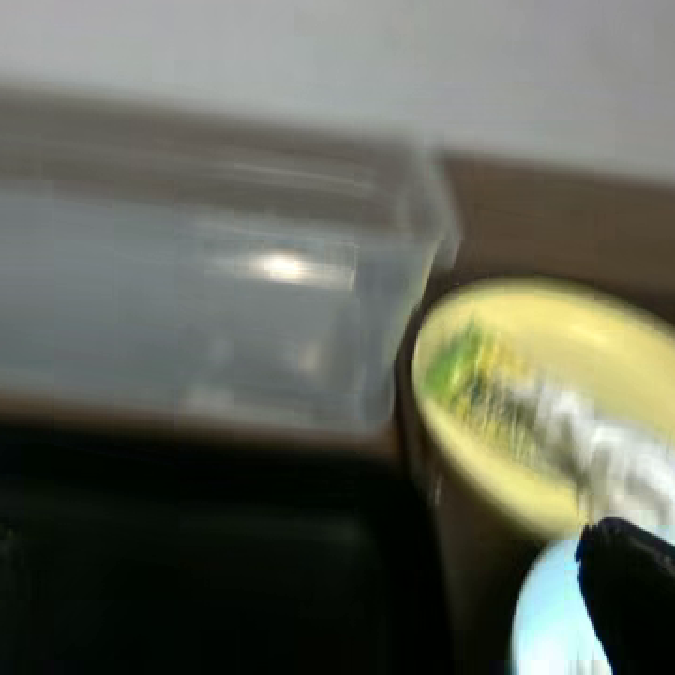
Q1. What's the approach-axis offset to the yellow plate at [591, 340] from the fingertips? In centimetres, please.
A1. The yellow plate at [591, 340]: 25.7 centimetres.

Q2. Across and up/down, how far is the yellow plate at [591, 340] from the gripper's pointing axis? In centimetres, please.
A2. Move the gripper 17.6 centimetres right and 8.9 centimetres down.

